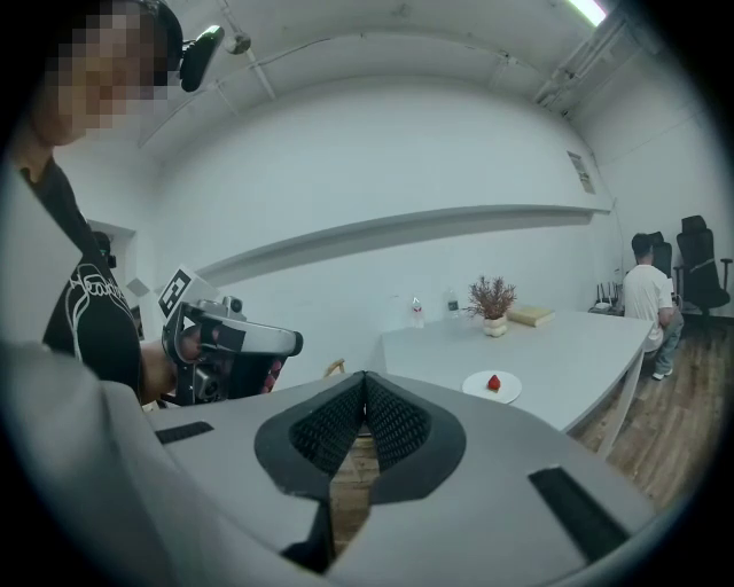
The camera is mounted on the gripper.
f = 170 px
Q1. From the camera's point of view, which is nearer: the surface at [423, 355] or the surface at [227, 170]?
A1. the surface at [423, 355]

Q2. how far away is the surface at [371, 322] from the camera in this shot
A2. 115.8 cm

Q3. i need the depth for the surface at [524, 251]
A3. 111.8 cm

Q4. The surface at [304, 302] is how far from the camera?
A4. 116.8 cm

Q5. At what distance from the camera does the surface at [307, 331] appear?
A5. 117.0 cm

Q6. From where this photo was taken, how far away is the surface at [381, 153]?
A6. 98.5 cm

